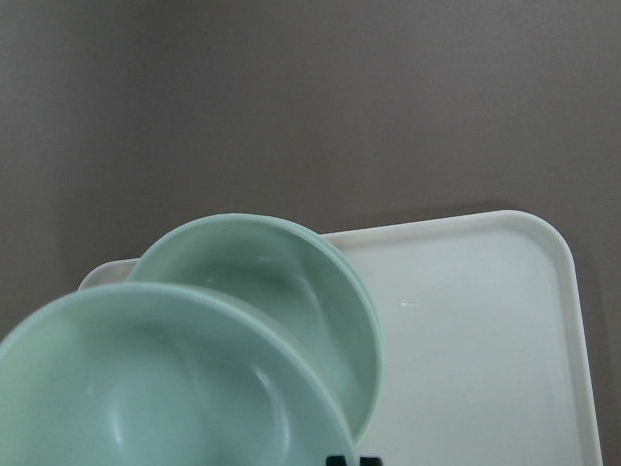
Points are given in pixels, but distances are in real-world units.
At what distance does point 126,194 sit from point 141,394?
0.157 m

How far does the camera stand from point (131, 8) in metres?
0.317

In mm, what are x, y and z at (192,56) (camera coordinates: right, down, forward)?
(-78, -117, 307)

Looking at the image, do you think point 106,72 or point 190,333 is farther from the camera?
point 106,72

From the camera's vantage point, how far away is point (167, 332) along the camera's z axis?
8.00 inches

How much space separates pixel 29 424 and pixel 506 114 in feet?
0.928

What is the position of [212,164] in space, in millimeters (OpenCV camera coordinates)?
(-64, -45, 303)

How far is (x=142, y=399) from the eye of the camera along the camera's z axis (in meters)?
0.202

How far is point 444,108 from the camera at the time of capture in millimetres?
276

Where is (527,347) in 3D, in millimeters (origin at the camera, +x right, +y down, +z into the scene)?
(124, 65, 262)

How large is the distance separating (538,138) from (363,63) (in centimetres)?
11.3

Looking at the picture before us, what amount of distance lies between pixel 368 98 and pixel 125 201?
17.5 cm

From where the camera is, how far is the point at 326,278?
267 mm

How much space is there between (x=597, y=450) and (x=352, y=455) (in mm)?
155

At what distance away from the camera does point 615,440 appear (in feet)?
0.834

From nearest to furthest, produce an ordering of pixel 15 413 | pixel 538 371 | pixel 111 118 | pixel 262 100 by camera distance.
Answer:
pixel 15 413 → pixel 538 371 → pixel 262 100 → pixel 111 118

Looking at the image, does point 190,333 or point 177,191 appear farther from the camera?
point 177,191

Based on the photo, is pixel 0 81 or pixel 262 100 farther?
pixel 0 81

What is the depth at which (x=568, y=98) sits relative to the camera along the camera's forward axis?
0.262m

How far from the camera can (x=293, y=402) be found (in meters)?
0.209

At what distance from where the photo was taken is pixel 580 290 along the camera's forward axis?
25.9cm

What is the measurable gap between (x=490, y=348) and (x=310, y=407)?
0.390 ft

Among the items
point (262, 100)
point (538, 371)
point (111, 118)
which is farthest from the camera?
point (111, 118)
